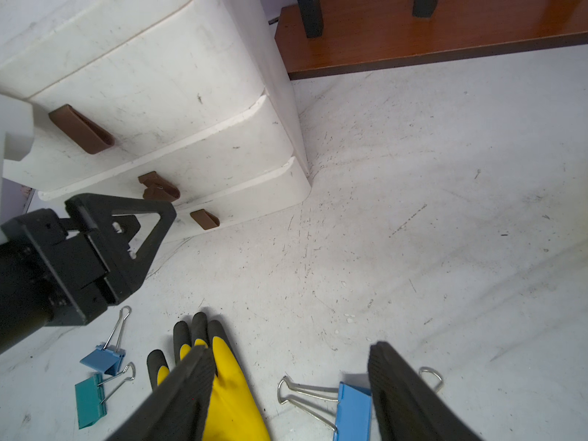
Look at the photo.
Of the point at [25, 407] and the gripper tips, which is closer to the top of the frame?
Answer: the gripper tips
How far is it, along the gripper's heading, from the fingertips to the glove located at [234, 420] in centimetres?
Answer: approximately 8.0 cm
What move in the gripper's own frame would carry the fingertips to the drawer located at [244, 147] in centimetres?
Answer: left: 4.2 cm, up: 3.7 cm and forward: 17.0 cm
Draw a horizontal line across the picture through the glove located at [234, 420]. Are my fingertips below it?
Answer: no
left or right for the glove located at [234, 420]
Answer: left
